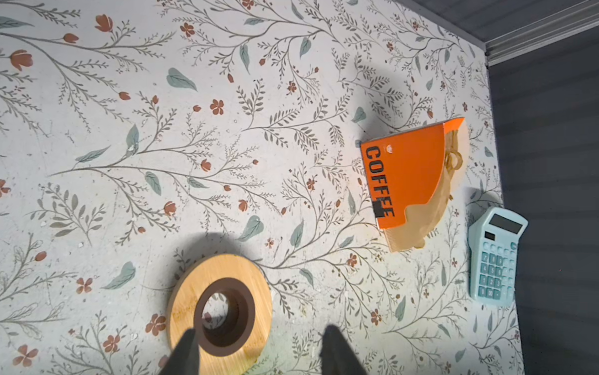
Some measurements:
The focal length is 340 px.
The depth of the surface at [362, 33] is 20 inches.
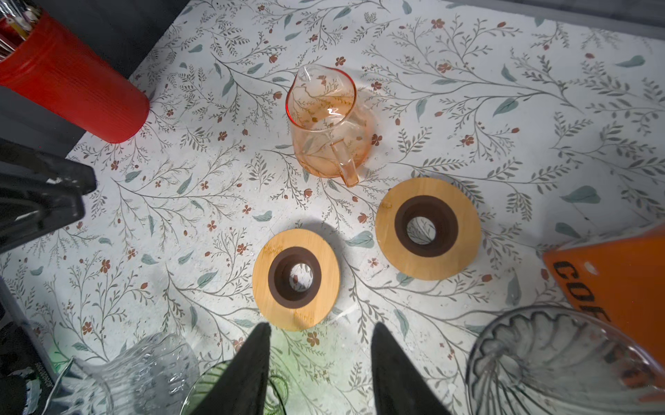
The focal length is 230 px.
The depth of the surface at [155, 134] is 16 inches.
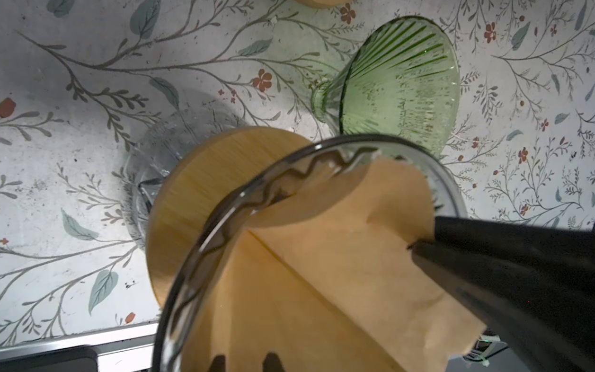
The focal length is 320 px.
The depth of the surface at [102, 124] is 7 inches.
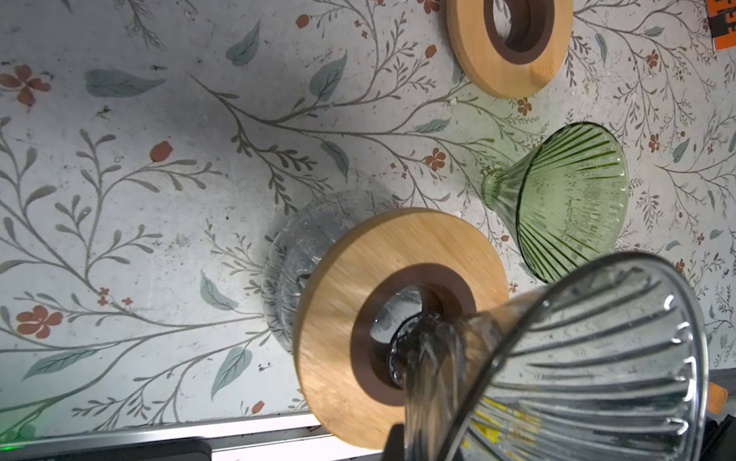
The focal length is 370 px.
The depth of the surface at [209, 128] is 8 inches.
